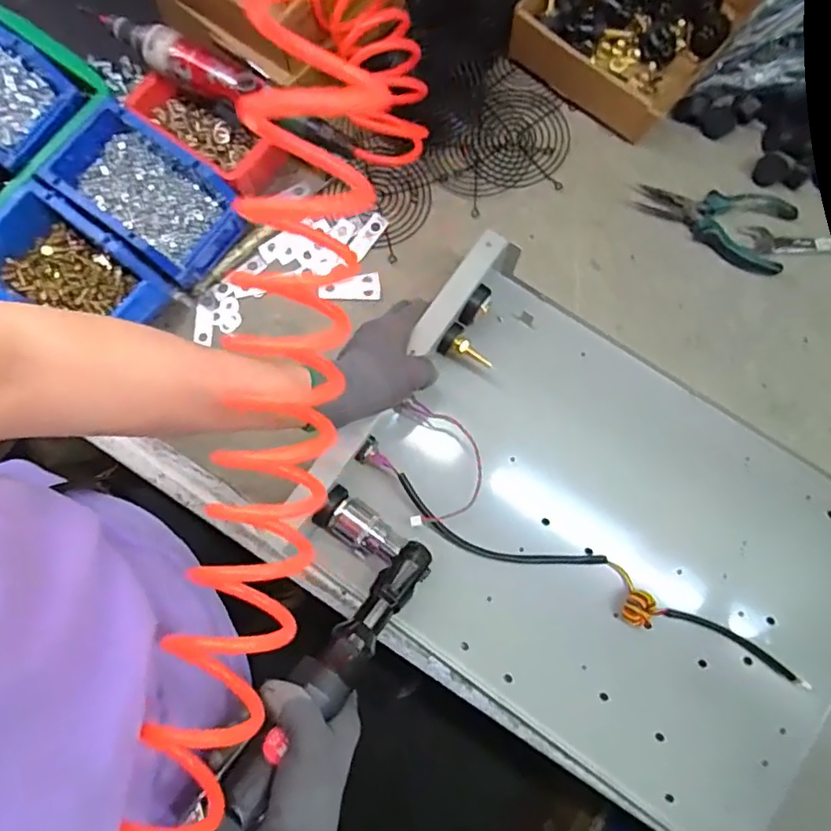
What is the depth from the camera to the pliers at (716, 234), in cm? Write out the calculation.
Edge pixels: (640, 184), (785, 220)
True span across the view: about 14.7 cm
Span in pixels = sqrt((785 - 640)^2 + (220 - 184)^2) = 149 px
Focal length: about 560 px
Depth = focal length * true span / span in pixels = 560 * 14.7 / 149 = 55.2 cm
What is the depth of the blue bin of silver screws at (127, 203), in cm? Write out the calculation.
Edge pixels: (73, 134), (225, 253)
True span across the view: about 18.8 cm
Span in pixels = sqrt((225 - 73)^2 + (253 - 134)^2) = 193 px
Depth = focal length * true span / span in pixels = 560 * 18.8 / 193 = 54.5 cm
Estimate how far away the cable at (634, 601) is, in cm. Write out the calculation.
Edge pixels: (369, 456), (803, 684)
True span across the view: about 41.9 cm
Span in pixels = sqrt((803 - 369)^2 + (684 - 456)^2) = 490 px
Depth = focal length * true span / span in pixels = 560 * 41.9 / 490 = 47.9 cm
